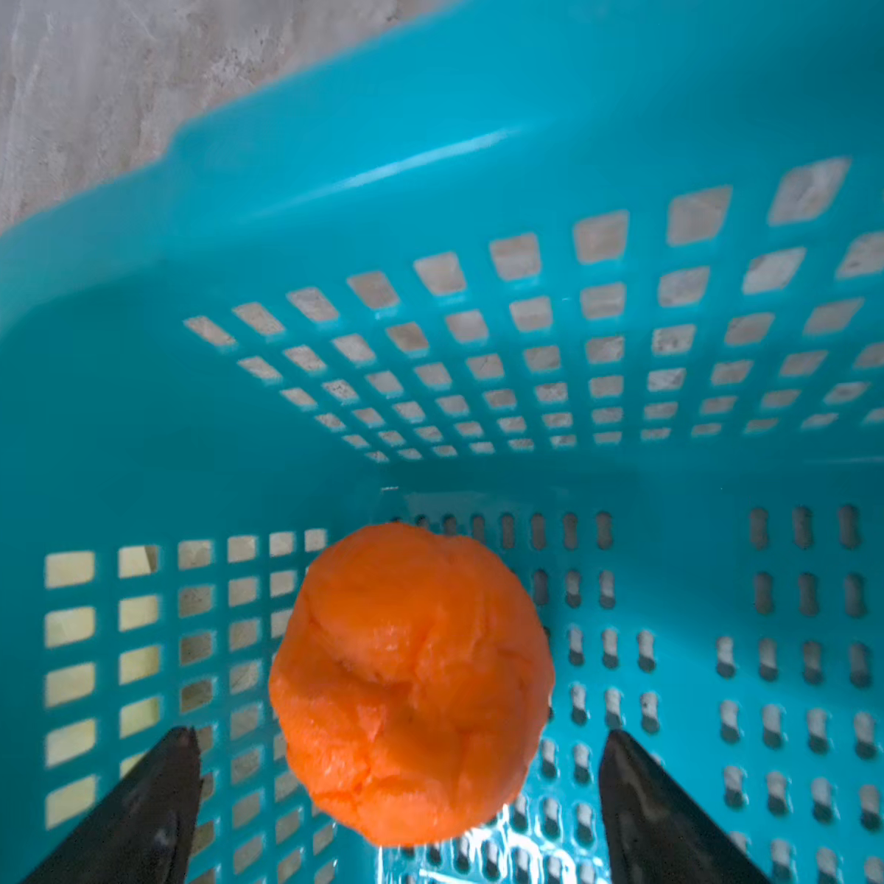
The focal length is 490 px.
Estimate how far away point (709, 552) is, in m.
0.129
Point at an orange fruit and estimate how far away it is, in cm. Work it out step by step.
Position in the image: (409, 683)
Opposite edges: (283, 640), (539, 735)
Size in pixels = sqrt((539 - 283)^2 + (735 - 640)^2) = 273 px
True size ≈ 6.4 cm
Depth = focal length * true size / size in pixels = 490 * 6.4 / 273 = 11.5 cm
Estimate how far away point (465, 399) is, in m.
0.109
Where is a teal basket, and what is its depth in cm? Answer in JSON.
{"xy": [332, 230], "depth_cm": 6.2}
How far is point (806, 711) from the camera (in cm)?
12.0
